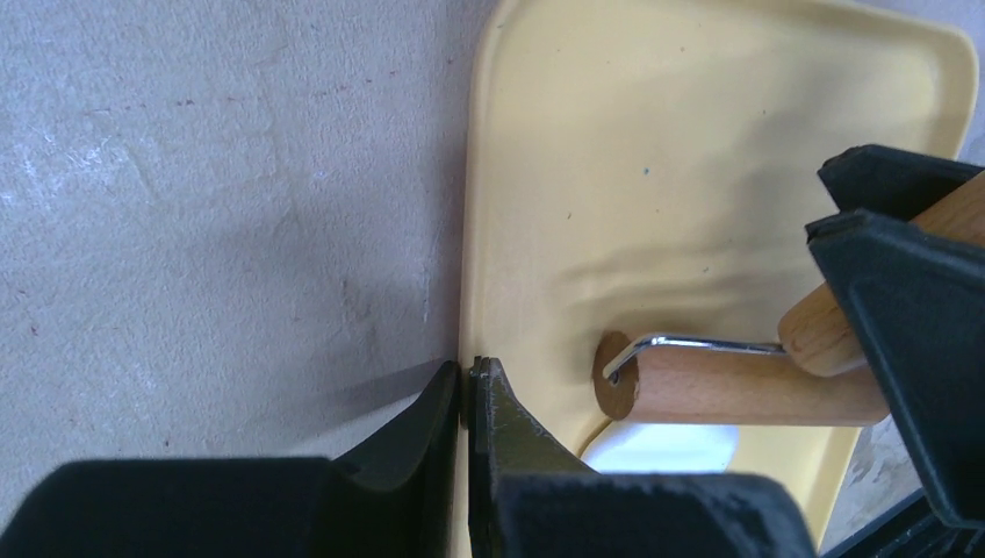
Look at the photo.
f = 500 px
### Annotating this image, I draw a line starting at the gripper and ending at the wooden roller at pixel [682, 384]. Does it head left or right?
right

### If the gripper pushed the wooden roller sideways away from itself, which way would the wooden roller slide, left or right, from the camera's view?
right

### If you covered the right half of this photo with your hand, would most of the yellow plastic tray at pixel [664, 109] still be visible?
no

